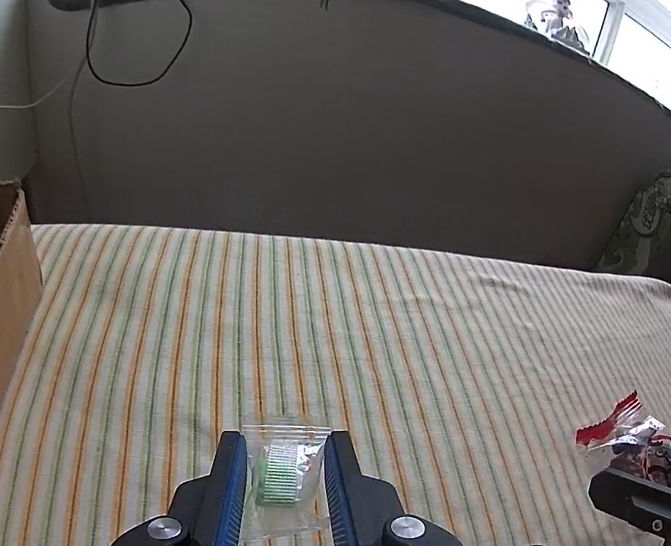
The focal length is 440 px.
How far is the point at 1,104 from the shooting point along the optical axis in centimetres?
42.4

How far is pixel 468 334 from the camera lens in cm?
25.2

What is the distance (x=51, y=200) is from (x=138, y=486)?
63.9 centimetres

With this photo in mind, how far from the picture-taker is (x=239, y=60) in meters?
0.55

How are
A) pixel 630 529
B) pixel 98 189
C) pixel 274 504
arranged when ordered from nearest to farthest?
pixel 274 504 < pixel 630 529 < pixel 98 189

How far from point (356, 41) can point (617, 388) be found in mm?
528

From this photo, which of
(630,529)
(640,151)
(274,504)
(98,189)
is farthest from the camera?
(640,151)

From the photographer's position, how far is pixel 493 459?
185 mm

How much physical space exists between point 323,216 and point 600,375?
0.53m

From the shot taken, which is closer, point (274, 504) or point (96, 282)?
point (274, 504)

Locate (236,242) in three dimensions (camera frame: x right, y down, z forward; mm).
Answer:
(-62, -19, 271)

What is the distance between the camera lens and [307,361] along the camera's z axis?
0.684ft

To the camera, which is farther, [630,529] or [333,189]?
[333,189]

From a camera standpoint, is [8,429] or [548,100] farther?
[548,100]

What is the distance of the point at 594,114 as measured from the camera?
0.67 metres

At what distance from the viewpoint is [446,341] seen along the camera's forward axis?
9.55 inches

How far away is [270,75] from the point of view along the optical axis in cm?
56.9

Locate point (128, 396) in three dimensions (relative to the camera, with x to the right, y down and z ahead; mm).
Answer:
(-89, 52, 169)

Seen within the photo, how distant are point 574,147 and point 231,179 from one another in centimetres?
60.5

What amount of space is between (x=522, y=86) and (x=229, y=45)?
0.45 m

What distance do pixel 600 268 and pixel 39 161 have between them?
3.671ft

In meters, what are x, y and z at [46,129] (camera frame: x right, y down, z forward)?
(-0.422, -0.234, 0.534)

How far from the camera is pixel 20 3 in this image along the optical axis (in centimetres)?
40.4
